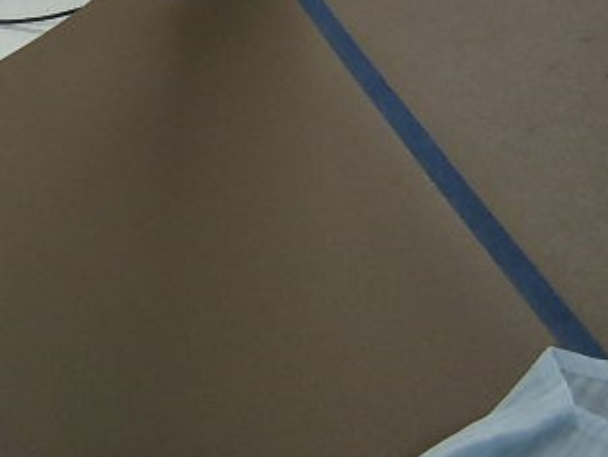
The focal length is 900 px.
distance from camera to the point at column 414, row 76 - 38.6 centimetres
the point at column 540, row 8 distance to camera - 38.4 centimetres
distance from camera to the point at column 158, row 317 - 36.6 centimetres
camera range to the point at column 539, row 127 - 35.5 centimetres
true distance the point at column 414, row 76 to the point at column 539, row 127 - 5.9 centimetres
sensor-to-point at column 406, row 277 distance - 34.0 centimetres
